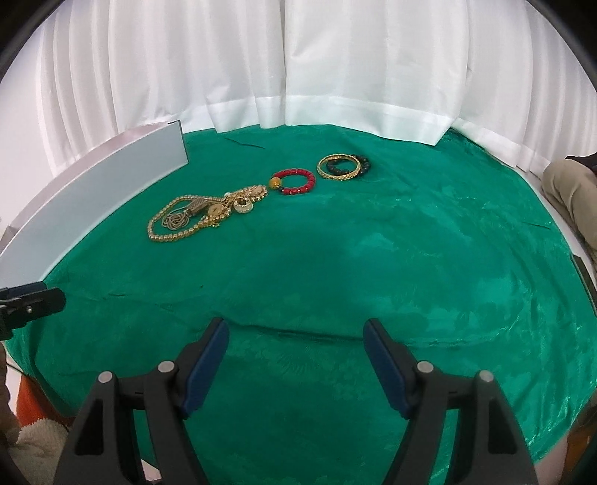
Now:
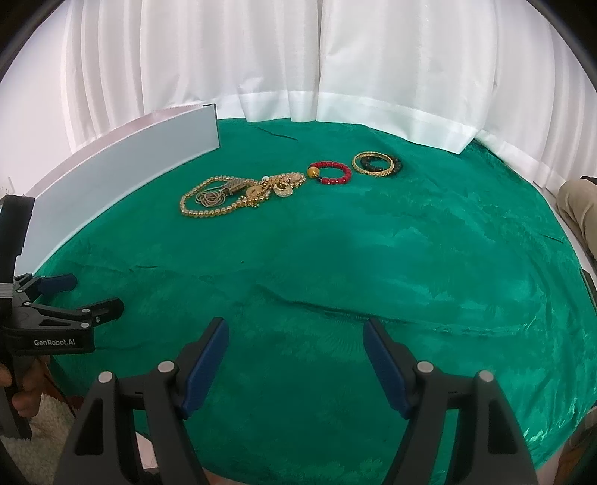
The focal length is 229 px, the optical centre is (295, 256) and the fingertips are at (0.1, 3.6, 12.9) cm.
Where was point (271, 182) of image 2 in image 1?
[232, 198]
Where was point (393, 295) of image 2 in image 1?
[350, 311]
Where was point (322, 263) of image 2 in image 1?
[276, 283]
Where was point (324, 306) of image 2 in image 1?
[277, 328]
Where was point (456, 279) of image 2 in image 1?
[424, 286]
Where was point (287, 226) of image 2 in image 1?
[246, 244]
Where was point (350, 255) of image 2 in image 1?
[306, 272]
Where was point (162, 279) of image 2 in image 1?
[130, 307]
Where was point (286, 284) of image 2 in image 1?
[240, 308]
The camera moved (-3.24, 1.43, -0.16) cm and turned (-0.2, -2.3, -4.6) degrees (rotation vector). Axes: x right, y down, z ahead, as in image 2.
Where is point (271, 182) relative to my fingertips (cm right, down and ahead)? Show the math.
Same point in image 1: (232, 198)
Lens distortion: too large to triangulate
Depth by eye ≈ 28.2 cm
Right of the camera ≈ -3.1 cm
Down from the camera ≈ -9.6 cm
From the fingertips = (right, down, depth) - fingertips = (-3.1, -9.6, 28.2) - (0.1, 3.6, 12.9) = (-3.2, -13.2, 15.3) cm
Would the fingertips close on that exact spot? no
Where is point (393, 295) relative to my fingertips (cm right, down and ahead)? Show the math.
Same point in image 1: (350, 311)
Lens distortion: too large to triangulate
Depth by eye ≈ 16.9 cm
Right of the camera ≈ 7.7 cm
Down from the camera ≈ 3.1 cm
From the fingertips = (right, down, depth) - fingertips = (7.7, 3.1, 16.9) - (0.1, 3.6, 12.9) = (7.6, -0.5, 4.0) cm
Would the fingertips close on that exact spot? no
